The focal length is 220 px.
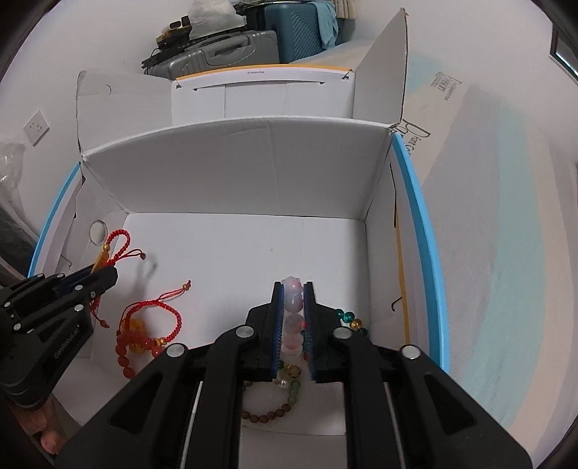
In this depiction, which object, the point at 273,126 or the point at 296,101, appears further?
the point at 296,101

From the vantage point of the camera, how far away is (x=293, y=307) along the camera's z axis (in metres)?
0.111

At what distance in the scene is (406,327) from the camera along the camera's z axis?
106 mm

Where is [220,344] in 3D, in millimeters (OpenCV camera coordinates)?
(-26, 37, 66)

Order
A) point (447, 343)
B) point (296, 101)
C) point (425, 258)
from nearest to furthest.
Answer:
point (447, 343) → point (425, 258) → point (296, 101)

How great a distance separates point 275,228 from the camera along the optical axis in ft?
0.783

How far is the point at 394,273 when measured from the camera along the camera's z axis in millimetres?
137

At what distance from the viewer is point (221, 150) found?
17.3 centimetres

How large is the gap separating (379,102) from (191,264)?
259mm

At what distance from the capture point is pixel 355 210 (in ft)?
0.742

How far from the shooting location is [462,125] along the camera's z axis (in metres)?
0.408

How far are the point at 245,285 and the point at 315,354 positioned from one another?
15.0 centimetres

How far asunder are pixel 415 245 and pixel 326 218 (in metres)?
0.142

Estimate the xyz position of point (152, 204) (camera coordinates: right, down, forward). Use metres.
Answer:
(-0.183, -0.040, 0.242)

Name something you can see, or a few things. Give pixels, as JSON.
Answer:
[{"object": "pink bead bracelet", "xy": [293, 310]}]

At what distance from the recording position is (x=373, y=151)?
16.2cm

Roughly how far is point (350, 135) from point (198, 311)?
206 millimetres

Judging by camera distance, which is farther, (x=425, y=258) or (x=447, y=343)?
(x=425, y=258)
